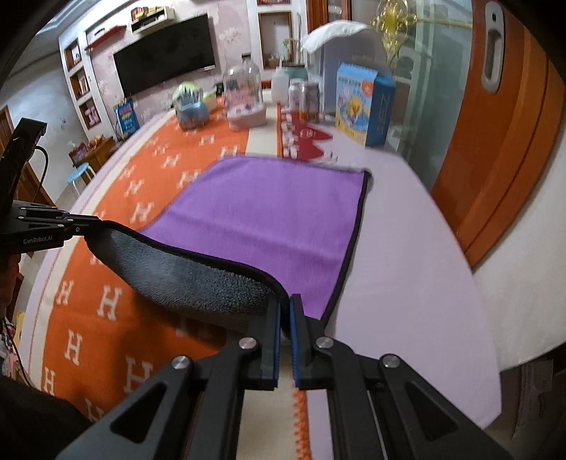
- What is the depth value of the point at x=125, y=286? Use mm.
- Estimated at 238 mm.
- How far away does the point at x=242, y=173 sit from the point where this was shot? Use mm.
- The depth is 359 mm.
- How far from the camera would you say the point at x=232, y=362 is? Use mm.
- 63 mm from the camera.
